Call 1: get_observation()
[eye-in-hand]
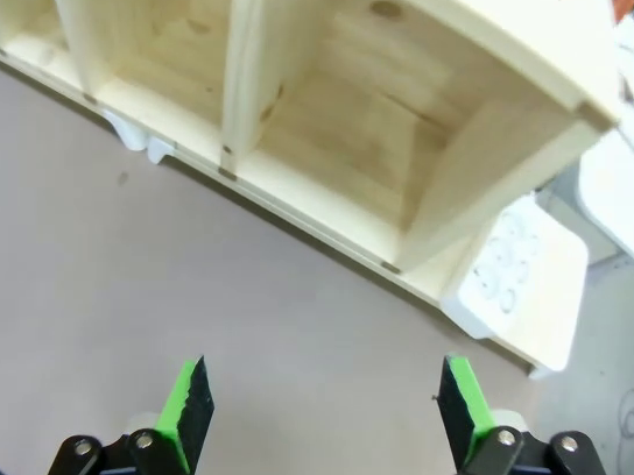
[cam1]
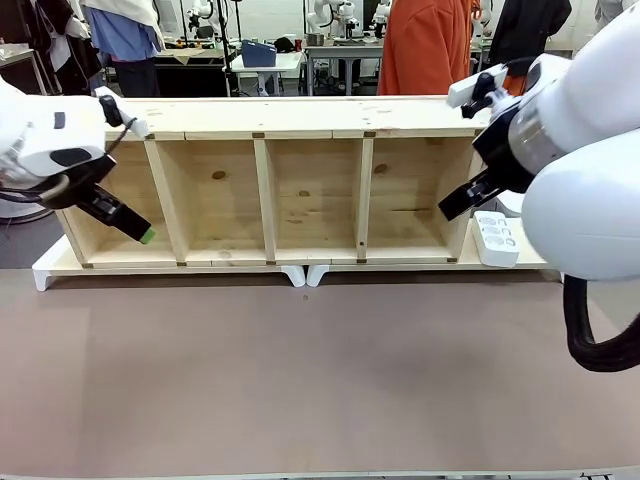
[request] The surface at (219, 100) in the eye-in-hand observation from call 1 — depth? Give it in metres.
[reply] 0.432 m.
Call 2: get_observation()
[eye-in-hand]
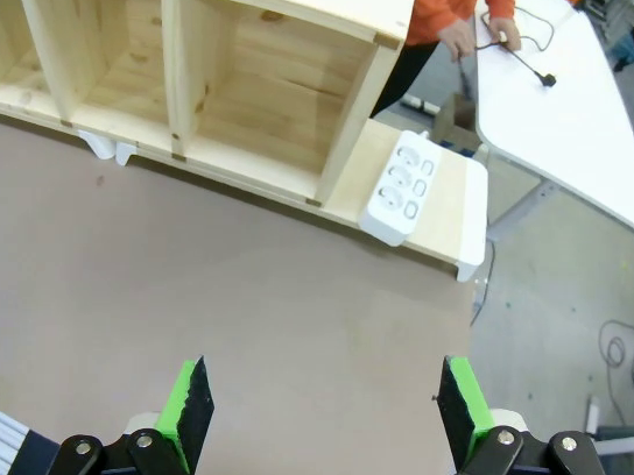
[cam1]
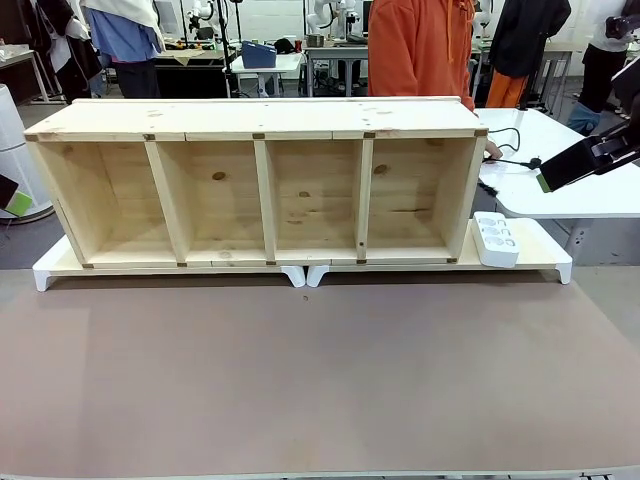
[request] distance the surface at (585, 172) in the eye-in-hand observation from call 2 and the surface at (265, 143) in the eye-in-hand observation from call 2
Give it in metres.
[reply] 0.771 m.
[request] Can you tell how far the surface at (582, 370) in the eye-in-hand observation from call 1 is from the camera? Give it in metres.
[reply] 1.578 m.
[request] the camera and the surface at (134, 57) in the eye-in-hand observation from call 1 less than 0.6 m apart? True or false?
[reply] True.
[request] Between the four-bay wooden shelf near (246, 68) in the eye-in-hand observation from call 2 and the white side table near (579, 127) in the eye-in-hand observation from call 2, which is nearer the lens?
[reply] The four-bay wooden shelf.
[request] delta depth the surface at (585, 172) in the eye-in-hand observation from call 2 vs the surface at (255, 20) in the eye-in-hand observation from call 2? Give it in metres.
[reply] 0.335 m.
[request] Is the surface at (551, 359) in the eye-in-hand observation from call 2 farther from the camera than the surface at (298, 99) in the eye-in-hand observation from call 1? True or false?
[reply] True.
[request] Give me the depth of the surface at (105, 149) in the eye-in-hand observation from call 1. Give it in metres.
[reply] 0.458 m.
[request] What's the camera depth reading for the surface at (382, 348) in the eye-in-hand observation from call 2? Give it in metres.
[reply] 0.553 m.
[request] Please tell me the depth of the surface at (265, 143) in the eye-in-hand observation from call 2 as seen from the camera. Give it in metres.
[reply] 0.565 m.
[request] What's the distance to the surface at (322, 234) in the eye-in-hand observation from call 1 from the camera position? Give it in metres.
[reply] 0.428 m.
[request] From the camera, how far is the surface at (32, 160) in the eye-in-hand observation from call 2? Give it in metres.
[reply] 0.551 m.
